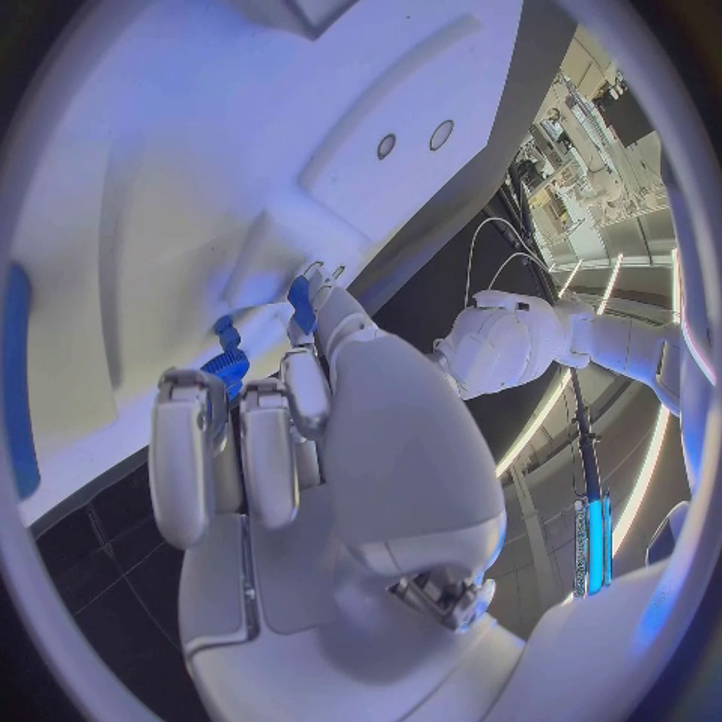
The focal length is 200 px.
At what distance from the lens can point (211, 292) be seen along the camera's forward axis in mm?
88

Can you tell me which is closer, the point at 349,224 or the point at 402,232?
the point at 349,224

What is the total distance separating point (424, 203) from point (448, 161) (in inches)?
2.11

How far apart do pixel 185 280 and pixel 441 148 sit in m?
0.174

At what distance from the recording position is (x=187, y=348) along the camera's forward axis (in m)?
0.102

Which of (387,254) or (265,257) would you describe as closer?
(265,257)

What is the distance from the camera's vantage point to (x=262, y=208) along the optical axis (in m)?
0.074

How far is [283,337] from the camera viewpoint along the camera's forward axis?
23.2 centimetres

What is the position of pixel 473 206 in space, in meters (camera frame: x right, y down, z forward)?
(0.260, -0.269, 0.350)

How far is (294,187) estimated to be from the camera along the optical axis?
7.8cm

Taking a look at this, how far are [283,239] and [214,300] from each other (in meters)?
0.047

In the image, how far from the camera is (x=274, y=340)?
0.214 meters

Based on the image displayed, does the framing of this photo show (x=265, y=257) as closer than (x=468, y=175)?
Yes

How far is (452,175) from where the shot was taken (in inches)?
6.37

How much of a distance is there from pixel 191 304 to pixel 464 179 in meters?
0.290

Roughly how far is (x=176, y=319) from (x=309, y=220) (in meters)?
0.082

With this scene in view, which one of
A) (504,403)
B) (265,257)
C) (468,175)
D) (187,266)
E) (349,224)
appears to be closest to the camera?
(187,266)

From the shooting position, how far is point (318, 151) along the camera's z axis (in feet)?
0.231

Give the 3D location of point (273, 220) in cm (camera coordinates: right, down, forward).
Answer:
(-3.9, -5.4, 8.4)

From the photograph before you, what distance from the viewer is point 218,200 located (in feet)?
0.186

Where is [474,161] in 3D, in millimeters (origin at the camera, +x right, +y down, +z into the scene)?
(137, -182, 164)

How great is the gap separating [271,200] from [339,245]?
0.246ft

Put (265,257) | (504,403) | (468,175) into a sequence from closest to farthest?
(265,257)
(468,175)
(504,403)
